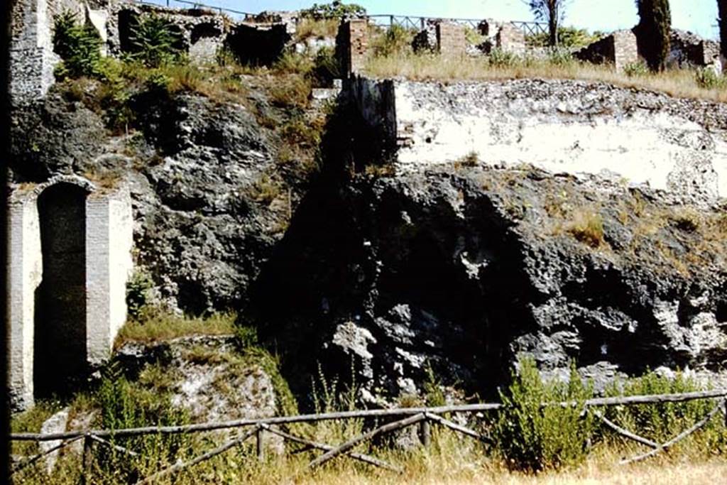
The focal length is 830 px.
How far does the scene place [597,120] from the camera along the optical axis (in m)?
14.5

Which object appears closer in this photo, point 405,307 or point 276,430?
point 276,430

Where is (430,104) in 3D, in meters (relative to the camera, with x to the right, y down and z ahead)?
(1.15, -2.36, 14.13)

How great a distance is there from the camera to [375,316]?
13242 millimetres

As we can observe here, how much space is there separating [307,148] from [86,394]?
21.2ft

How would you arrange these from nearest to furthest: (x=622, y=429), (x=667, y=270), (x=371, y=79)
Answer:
(x=622, y=429), (x=667, y=270), (x=371, y=79)

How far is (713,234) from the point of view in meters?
13.8

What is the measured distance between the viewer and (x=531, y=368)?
10641mm

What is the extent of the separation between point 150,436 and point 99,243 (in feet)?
18.5

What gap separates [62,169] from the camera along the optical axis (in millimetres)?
16656

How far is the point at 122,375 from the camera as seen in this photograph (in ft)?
48.1

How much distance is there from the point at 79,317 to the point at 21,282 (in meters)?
1.22

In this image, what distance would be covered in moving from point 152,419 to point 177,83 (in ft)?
25.6

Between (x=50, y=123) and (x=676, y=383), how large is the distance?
12987mm

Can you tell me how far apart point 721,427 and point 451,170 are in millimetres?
5594

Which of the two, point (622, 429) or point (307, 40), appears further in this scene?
point (307, 40)

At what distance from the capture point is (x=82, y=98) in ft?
57.6

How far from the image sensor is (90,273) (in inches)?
601

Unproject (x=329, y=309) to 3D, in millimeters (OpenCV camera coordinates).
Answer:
(-598, 1172, 14359)

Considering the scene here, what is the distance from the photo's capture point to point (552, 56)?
63.3 feet

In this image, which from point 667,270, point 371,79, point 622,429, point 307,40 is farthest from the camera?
point 307,40

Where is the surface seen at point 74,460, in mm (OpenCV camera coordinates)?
(-3891, 2939, 11141)
